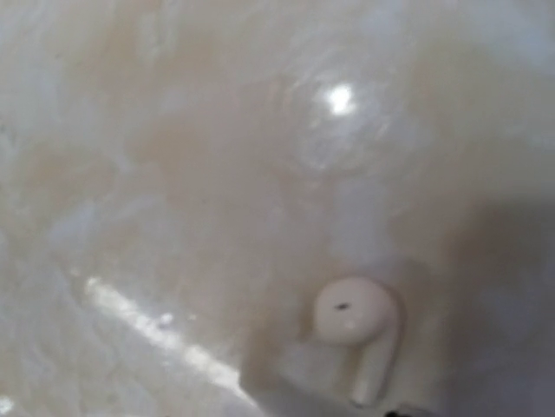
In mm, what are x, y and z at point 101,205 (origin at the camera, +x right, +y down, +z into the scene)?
(-51, -1, 126)

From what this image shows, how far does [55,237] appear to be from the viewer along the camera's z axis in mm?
133

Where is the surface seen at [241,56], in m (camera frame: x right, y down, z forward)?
(-0.008, -0.039, 0.109)

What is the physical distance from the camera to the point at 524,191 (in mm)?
88

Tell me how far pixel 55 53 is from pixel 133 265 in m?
0.07

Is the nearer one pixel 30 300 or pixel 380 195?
pixel 380 195

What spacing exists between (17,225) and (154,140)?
0.209 feet

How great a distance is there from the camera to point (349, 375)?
10.2cm

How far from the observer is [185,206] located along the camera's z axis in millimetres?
116

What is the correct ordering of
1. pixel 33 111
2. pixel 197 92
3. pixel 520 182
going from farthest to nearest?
pixel 33 111 → pixel 197 92 → pixel 520 182

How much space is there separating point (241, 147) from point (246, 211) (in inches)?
0.63

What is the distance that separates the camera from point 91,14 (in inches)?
4.96

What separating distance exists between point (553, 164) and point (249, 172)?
70 mm

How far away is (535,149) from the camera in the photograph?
3.41 inches

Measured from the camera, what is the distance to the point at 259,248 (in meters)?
0.11

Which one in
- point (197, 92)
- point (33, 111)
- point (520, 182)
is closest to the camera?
point (520, 182)

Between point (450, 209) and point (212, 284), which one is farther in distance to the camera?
point (212, 284)

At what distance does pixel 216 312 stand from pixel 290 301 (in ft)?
0.07

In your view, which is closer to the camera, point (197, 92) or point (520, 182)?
point (520, 182)

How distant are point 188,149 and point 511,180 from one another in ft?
0.26

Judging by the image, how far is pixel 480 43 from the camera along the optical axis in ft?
0.29

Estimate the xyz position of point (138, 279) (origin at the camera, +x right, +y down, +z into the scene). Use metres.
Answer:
(-0.038, 0.020, 0.122)

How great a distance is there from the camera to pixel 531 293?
0.09 meters
